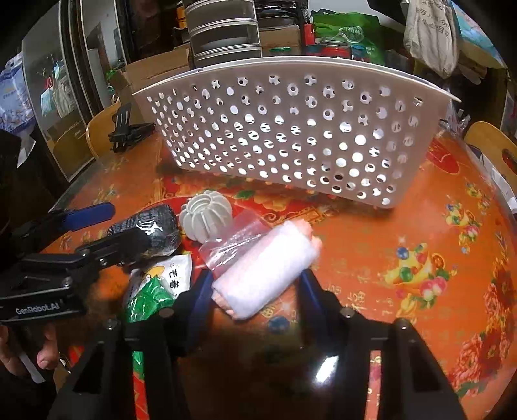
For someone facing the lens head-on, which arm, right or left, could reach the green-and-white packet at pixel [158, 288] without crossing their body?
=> right
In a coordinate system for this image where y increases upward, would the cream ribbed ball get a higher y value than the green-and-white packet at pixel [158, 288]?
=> yes
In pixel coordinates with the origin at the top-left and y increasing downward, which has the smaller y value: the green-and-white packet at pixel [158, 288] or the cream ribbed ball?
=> the cream ribbed ball
